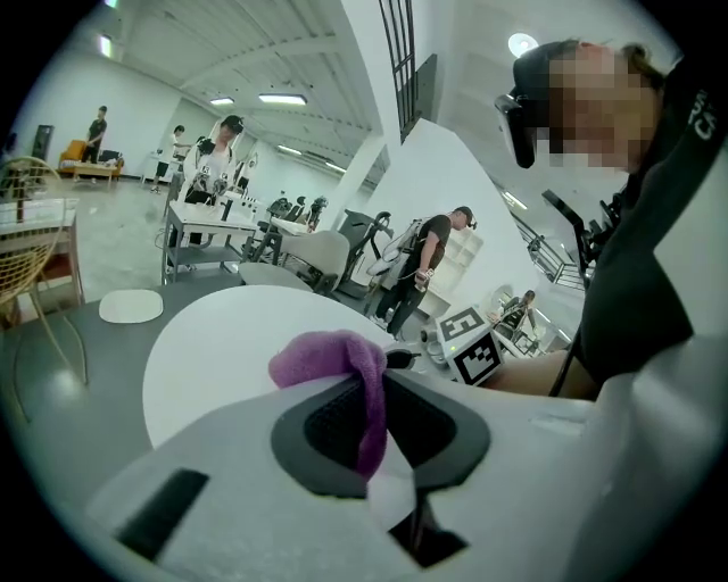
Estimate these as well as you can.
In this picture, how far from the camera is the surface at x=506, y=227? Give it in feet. about 9.1 ft
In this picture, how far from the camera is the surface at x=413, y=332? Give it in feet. about 8.1 ft
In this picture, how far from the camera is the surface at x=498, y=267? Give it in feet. about 9.5 ft
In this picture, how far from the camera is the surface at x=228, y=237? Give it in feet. about 4.7 ft
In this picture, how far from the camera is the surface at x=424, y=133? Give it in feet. about 8.8 ft
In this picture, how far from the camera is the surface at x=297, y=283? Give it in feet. about 3.2 ft
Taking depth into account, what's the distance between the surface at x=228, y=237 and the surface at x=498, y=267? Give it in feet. about 13.8 ft
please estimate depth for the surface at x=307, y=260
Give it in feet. about 3.6 ft
